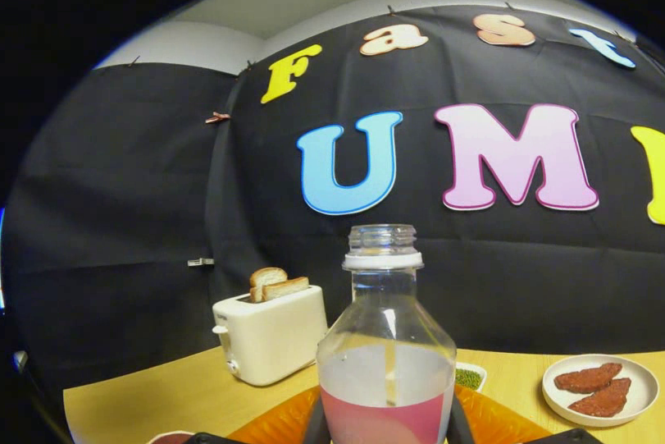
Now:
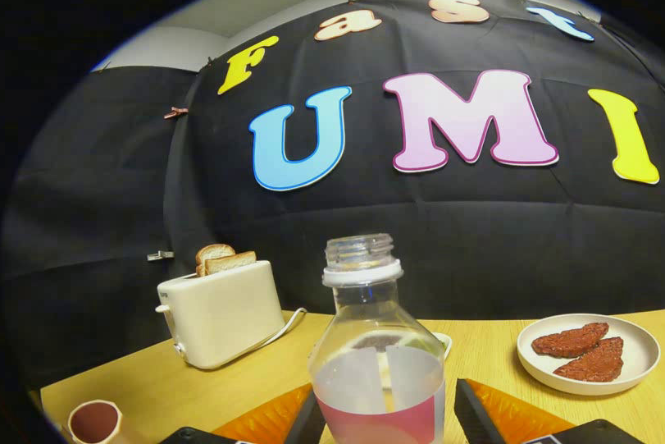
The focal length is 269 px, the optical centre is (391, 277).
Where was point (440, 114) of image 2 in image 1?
[490, 152]
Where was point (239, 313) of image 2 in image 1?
[291, 336]
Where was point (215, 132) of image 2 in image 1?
[260, 144]
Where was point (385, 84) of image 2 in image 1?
[436, 114]
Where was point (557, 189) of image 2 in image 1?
[594, 234]
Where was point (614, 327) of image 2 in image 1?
[626, 368]
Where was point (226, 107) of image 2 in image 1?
[271, 119]
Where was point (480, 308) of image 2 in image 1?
[512, 340]
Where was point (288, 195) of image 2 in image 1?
[338, 219]
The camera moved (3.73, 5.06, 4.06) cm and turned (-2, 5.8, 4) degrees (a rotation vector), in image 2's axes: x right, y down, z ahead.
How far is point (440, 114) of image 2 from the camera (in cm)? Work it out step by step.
Same point in image 1: (490, 152)
Lens distortion: too large to triangulate
Estimated depth ≈ 44.7 cm
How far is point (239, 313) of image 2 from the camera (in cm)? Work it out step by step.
Same point in image 1: (291, 336)
Lens distortion: too large to triangulate
Estimated depth ≈ 38.7 cm
